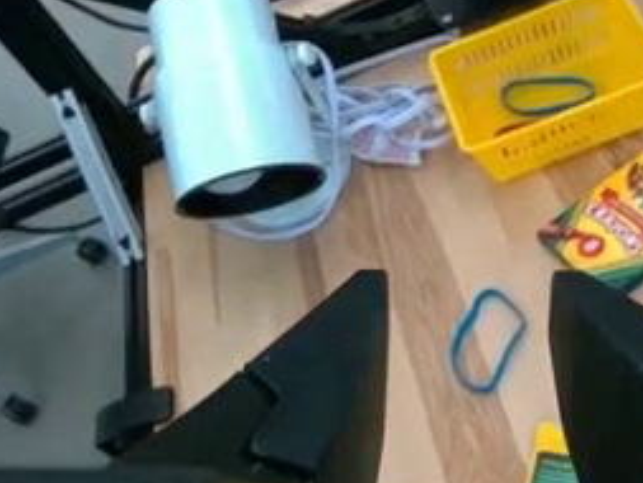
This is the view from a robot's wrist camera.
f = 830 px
I'm wondering how far the surface at (41,291) is from the surface at (69,169). Report lengths in centimetres. Digits only. 130.6
I'm wondering how far the surface at (13,108) is from the surface at (186,425). Report lengths in centimetres. Digits only. 266.5
I'm wondering how far the surface at (542,293) is from the surface at (641,29). Report lengths in centimetres. Digits only. 20.1
